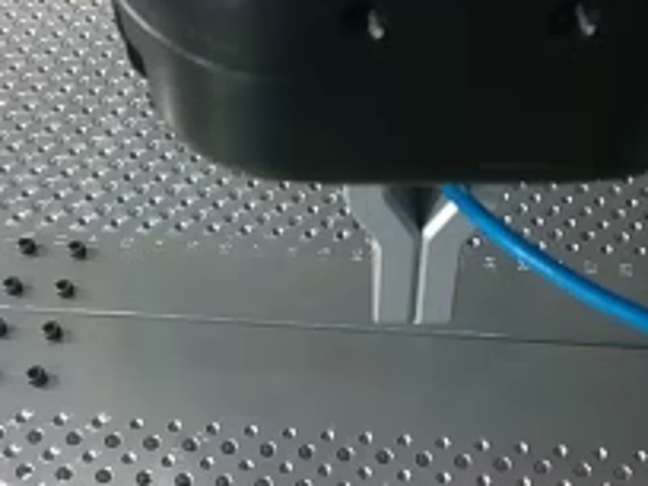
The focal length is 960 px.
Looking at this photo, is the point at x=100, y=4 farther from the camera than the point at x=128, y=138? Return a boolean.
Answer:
true
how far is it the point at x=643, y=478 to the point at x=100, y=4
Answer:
around 0.516 m
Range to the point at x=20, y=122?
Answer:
around 0.654 m
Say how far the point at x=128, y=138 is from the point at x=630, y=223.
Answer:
around 0.328 m
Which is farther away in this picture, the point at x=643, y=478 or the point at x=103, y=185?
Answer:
the point at x=103, y=185
